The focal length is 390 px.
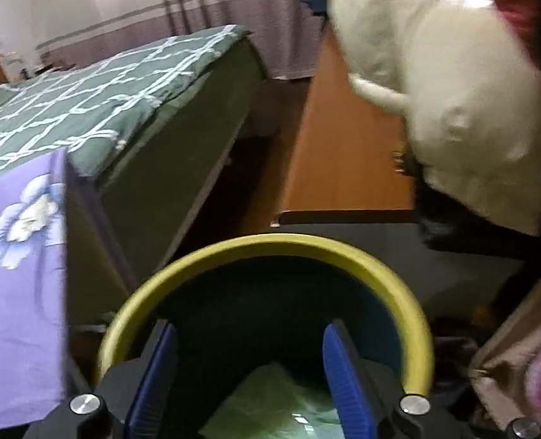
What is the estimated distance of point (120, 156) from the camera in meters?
0.945

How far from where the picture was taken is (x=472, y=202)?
20.6 centimetres

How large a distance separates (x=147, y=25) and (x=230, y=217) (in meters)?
2.050

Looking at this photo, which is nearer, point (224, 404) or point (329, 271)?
point (329, 271)

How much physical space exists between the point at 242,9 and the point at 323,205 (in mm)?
2478

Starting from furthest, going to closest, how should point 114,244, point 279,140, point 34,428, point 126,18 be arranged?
point 126,18 → point 279,140 → point 114,244 → point 34,428

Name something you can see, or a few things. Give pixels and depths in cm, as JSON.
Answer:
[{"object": "bin", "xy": [264, 264], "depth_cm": 34.3}]

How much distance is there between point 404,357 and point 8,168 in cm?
118.3

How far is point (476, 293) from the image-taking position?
0.554 meters

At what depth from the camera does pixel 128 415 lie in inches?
2.87

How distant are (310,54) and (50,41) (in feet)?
7.555

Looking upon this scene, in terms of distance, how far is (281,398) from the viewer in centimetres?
37.4

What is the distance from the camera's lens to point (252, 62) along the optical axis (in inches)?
77.19

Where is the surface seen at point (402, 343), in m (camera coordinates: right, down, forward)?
(0.092, 0.085, 0.248)

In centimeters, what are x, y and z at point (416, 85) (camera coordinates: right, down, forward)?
(8.5, -7.8, 20.5)

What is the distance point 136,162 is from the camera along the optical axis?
99.0 centimetres

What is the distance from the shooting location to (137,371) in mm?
88

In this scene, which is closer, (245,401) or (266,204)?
(245,401)
